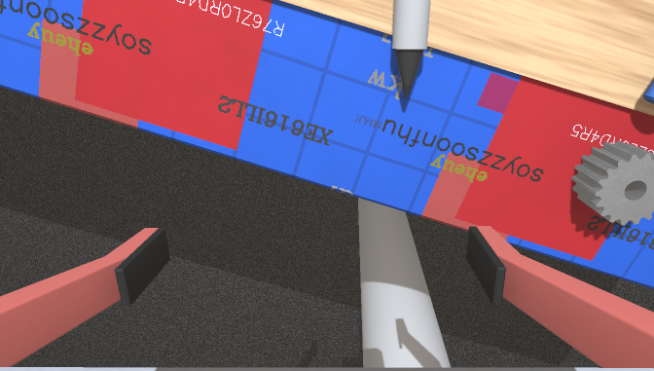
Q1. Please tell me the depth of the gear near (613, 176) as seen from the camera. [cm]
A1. 17 cm

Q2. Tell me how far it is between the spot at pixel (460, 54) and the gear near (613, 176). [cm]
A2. 9 cm

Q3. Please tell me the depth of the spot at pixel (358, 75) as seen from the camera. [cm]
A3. 18 cm

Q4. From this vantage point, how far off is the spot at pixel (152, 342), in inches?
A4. 44 in

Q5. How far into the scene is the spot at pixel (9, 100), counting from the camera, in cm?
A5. 89 cm

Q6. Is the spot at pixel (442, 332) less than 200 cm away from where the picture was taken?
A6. Yes

